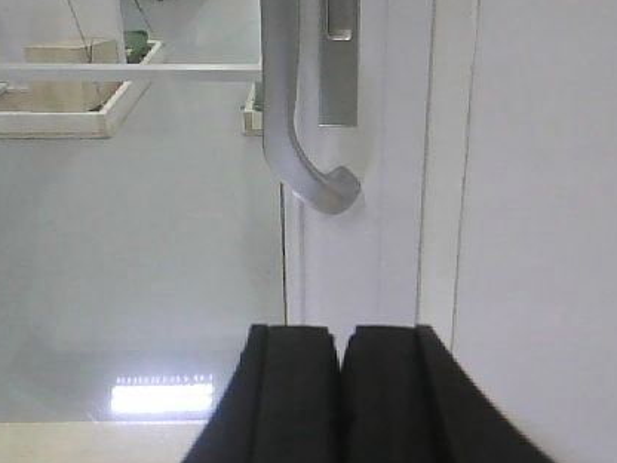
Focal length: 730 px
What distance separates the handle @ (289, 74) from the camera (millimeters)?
462
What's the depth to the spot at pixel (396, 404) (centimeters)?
9.7
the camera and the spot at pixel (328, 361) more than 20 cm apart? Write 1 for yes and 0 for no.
0
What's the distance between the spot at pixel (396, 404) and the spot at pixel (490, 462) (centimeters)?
1.7
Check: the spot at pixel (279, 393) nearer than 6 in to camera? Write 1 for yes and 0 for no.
1
